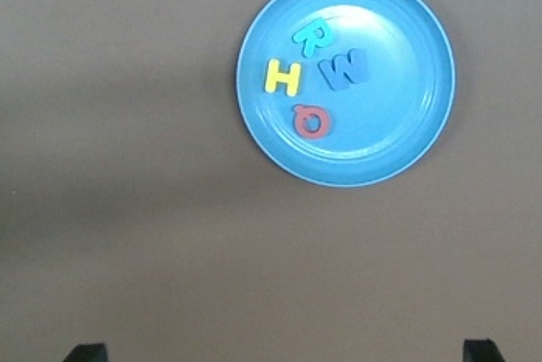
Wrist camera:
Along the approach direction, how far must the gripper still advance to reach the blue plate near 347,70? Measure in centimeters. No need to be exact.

About 40 cm.

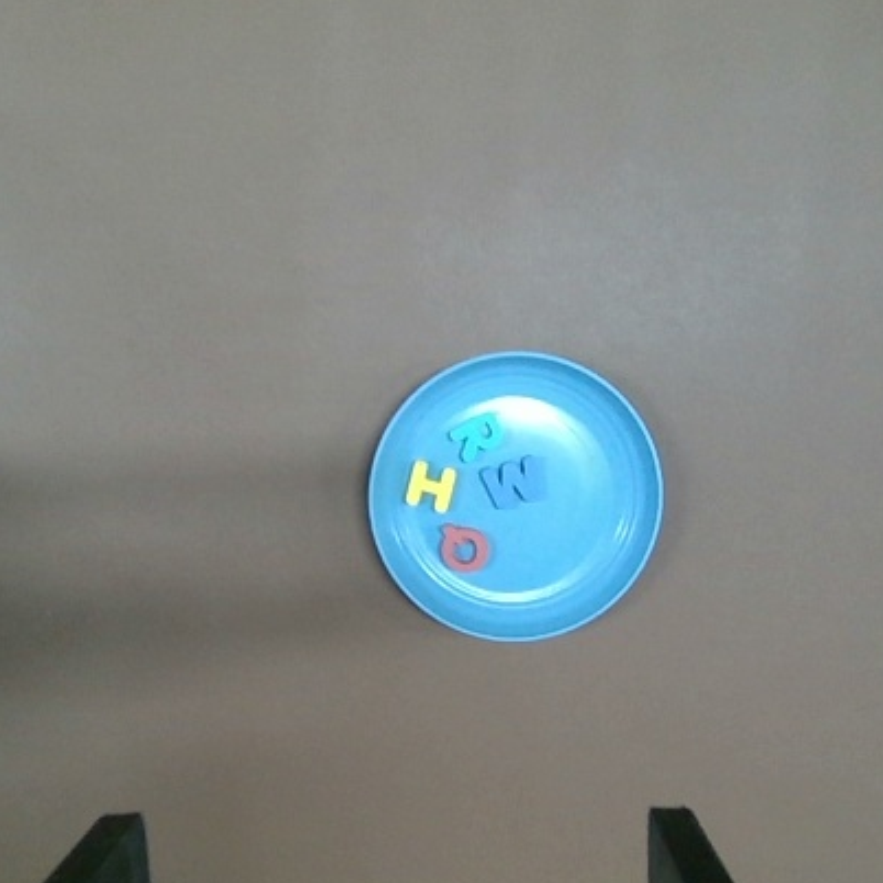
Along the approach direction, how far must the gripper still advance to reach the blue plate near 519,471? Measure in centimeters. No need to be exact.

About 43 cm.

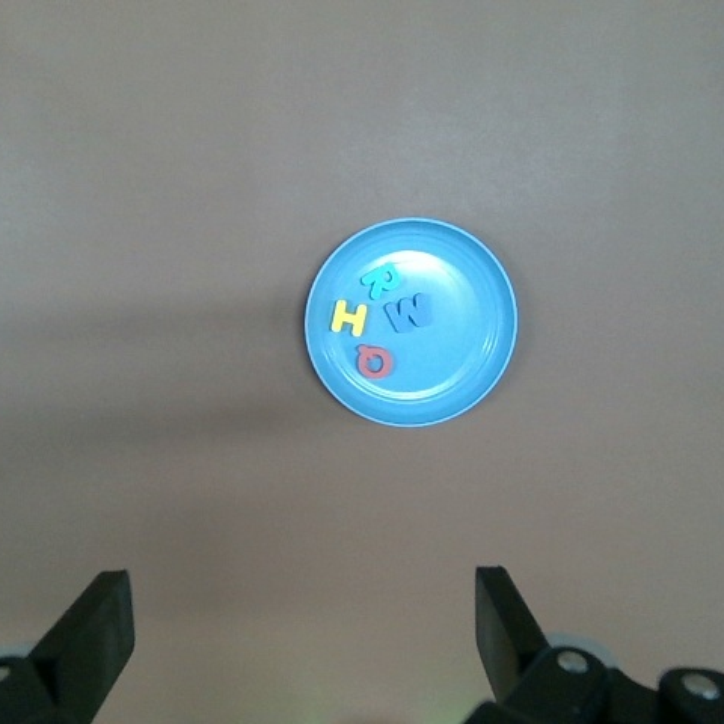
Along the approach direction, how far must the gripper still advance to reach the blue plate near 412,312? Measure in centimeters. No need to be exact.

About 40 cm.

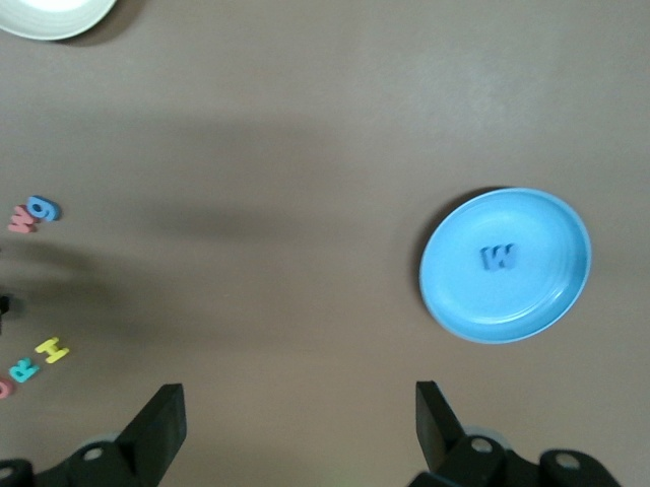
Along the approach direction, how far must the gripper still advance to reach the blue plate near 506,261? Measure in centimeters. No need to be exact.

About 31 cm.

